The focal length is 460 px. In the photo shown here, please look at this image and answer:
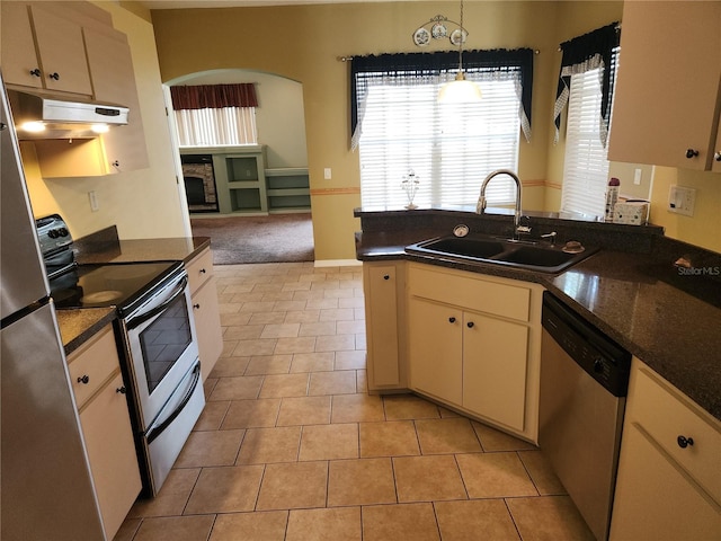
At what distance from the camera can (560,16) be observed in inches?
189

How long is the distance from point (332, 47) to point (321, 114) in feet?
2.25

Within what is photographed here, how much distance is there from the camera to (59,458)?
1117 millimetres

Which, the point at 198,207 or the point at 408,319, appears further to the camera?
the point at 198,207

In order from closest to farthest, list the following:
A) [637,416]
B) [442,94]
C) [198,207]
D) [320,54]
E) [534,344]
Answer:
[637,416], [534,344], [442,94], [320,54], [198,207]

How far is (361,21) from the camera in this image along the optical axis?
4840 millimetres

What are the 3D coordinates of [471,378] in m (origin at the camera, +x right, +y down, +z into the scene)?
(0.56, 0.55, 2.32)

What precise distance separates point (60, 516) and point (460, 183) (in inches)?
196

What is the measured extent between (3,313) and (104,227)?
2354 millimetres

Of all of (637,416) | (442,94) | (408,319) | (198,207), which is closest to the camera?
(637,416)

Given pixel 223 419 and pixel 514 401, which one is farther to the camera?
pixel 223 419

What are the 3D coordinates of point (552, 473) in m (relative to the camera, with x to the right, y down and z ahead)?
(0.87, 0.92, 2.07)

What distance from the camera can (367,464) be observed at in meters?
2.19

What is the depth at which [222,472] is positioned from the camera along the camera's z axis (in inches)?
85.5

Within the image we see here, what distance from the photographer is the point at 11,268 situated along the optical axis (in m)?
0.96

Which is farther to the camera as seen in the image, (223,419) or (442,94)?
(442,94)

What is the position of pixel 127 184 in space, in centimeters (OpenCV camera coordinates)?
(-175, -65, 345)

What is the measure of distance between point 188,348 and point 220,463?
2.00ft

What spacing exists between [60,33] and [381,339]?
83.7 inches

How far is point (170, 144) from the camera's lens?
14.4ft

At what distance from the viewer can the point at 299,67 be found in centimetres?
493

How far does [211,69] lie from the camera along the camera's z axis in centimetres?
486

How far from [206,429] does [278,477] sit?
601mm
